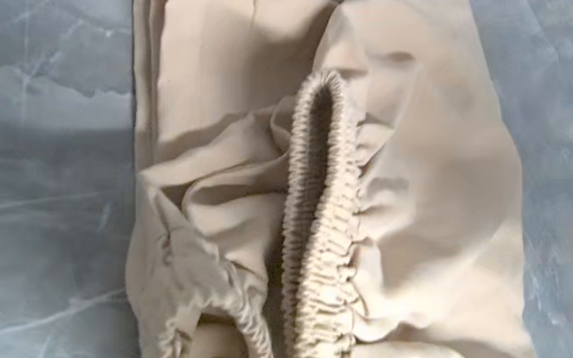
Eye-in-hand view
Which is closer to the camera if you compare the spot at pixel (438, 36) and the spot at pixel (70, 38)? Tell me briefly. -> The spot at pixel (70, 38) is the nearer one.
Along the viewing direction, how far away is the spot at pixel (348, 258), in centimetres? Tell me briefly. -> 19.1 cm, roughly.
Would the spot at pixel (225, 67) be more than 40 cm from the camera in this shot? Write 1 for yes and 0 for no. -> 0
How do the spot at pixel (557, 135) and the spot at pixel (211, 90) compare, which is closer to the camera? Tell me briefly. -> That's the spot at pixel (211, 90).
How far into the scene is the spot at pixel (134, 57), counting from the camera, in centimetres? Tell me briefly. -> 20.4 cm.
